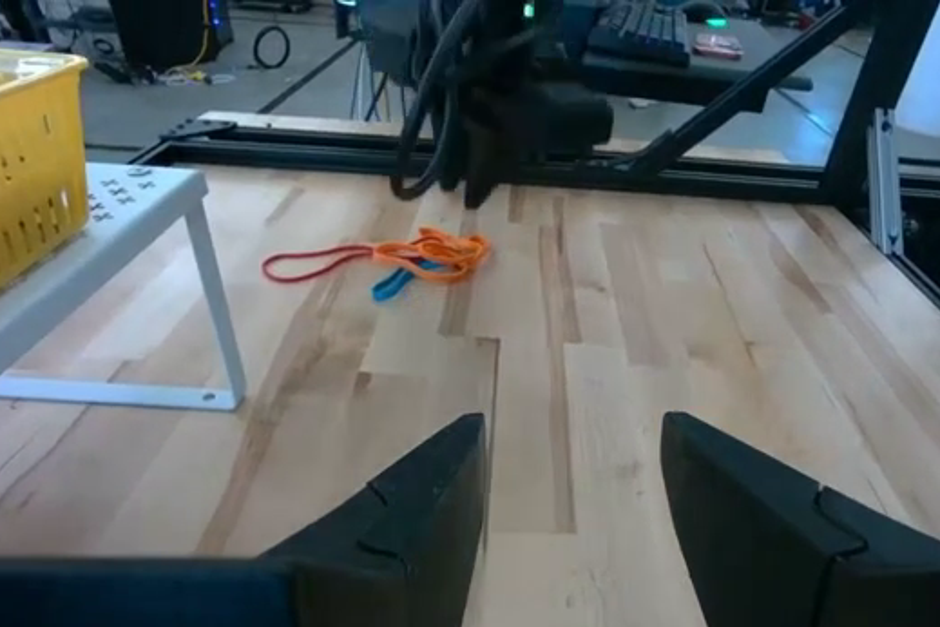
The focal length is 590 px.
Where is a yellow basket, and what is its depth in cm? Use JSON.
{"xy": [15, 207], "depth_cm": 17.9}
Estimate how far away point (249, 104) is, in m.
3.449
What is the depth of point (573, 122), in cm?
32.9
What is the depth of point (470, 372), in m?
0.376
